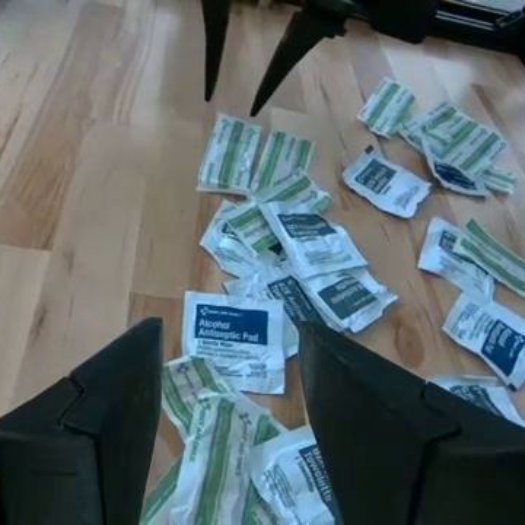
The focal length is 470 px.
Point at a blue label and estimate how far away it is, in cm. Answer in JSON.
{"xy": [236, 325], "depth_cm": 24.1}
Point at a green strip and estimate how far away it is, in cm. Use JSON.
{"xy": [213, 480], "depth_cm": 18.8}
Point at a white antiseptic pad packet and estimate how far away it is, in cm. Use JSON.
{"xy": [495, 334], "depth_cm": 27.1}
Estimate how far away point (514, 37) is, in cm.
52.8
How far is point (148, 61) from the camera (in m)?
0.381
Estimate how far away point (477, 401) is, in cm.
24.0
